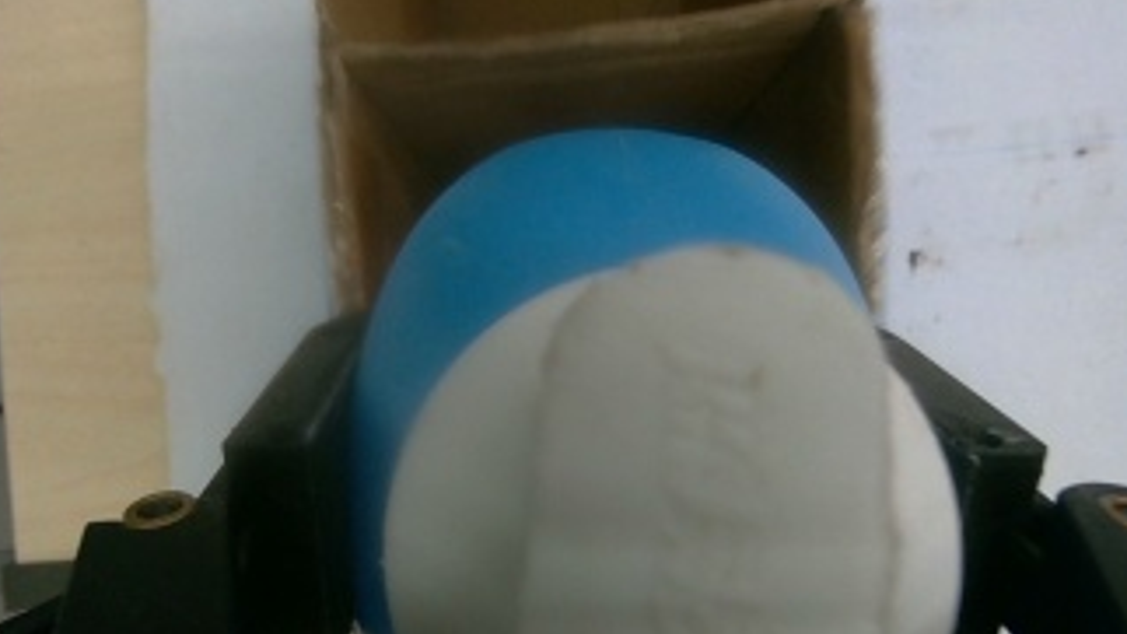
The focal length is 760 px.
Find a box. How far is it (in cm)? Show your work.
Position in the image: (523, 68)
Endpoints: (322, 114), (871, 88)
Span in pixels = √((871 − 322)² + (114 − 88)²) = 550 px
True span ≈ 10.0 cm
Distance from the camera = focal length × true span / span in pixels = 760 × 10.0 / 550 = 13.8 cm
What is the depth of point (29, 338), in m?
0.334
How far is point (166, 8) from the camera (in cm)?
31.9
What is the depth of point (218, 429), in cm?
31.5
